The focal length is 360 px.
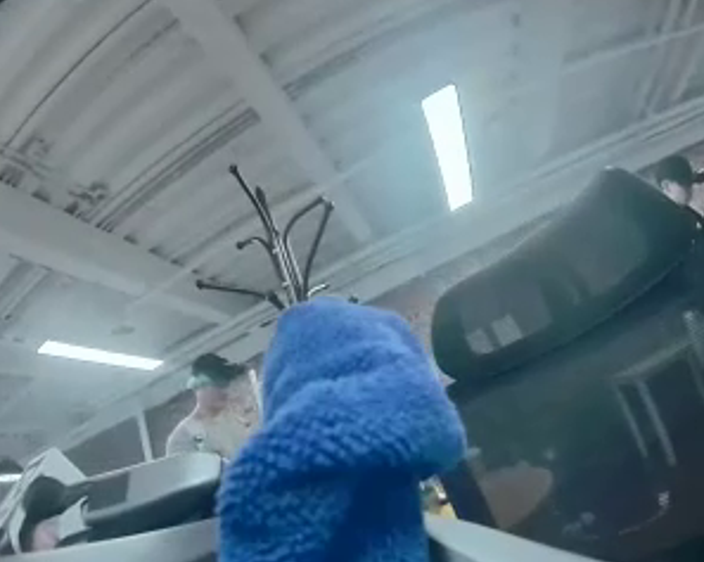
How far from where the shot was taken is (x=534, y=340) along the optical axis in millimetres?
415

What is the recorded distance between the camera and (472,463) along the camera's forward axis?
0.424 meters

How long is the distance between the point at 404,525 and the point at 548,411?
0.398 m

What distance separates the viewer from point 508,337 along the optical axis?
44.1 centimetres

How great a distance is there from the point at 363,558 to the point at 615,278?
1.336 ft

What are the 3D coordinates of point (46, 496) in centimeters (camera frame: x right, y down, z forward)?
(-16.6, 11.1, 13.5)

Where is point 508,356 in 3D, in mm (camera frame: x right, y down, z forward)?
(201, 93, 433)

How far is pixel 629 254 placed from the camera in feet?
1.083

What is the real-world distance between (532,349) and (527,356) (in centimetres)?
1.1

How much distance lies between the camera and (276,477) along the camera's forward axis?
5.9 centimetres

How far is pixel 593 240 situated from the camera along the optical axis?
0.371m

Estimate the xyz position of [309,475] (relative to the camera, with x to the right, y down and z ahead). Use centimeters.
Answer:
(-0.8, 3.5, 5.9)

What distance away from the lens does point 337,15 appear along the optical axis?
5.598 feet

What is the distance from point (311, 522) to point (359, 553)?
0.012 m

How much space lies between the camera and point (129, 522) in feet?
0.408

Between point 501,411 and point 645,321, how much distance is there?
0.202 metres

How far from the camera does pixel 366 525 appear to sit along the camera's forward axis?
2.34 inches
